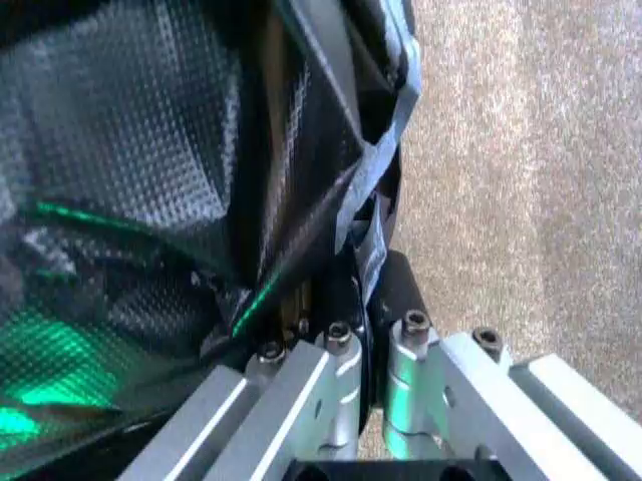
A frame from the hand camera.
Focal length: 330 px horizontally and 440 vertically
[INFO] the surface at (479, 33)/the surface at (602, 273) farther from lens: The surface at (479, 33)
[INFO] range to the surface at (282, 449): 60 millimeters
[INFO] distance camera to the surface at (521, 51): 356 millimeters
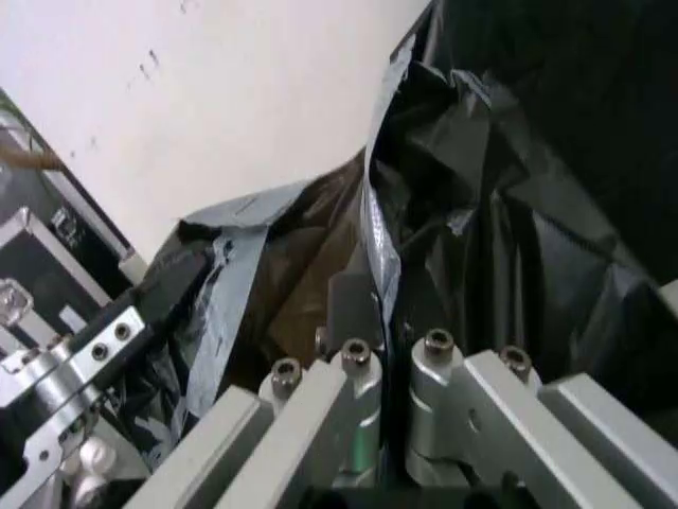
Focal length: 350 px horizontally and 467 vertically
[INFO] the surface at (257, 42)/the surface at (209, 98) farther from lens: The surface at (209, 98)
[INFO] range to the surface at (123, 393): 150 millimeters
[INFO] distance camera to the surface at (193, 188): 590 millimeters
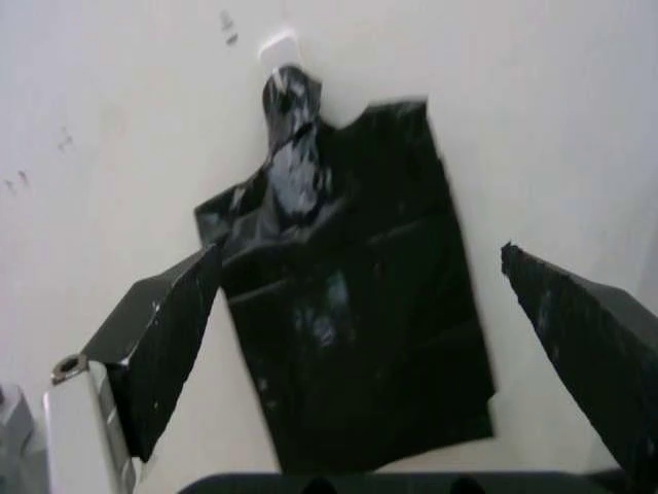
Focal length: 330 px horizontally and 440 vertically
[INFO] the surface at (523, 91)/the surface at (102, 235) farther from lens: The surface at (102, 235)
[INFO] range to the surface at (551, 28): 292 millimeters
[INFO] distance camera to the surface at (508, 404): 365 millimeters
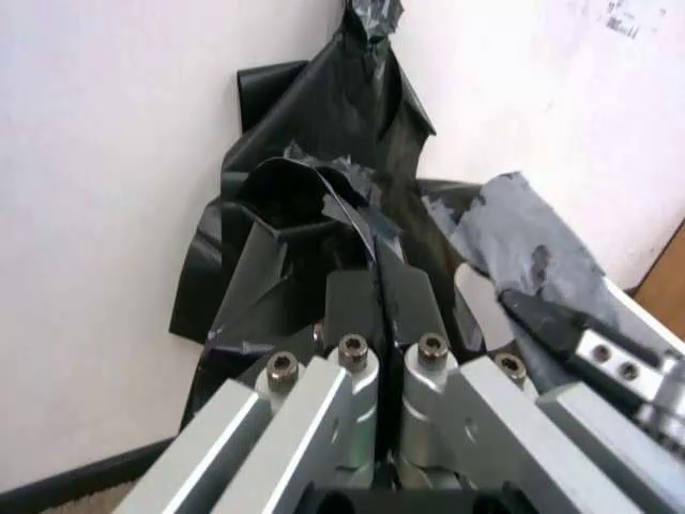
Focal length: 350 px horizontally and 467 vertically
[INFO] the surface at (644, 388)/the surface at (139, 155) farther from lens: The surface at (139, 155)
[INFO] range to the surface at (542, 44): 572 millimeters
[INFO] distance camera to the surface at (118, 119): 335 millimeters
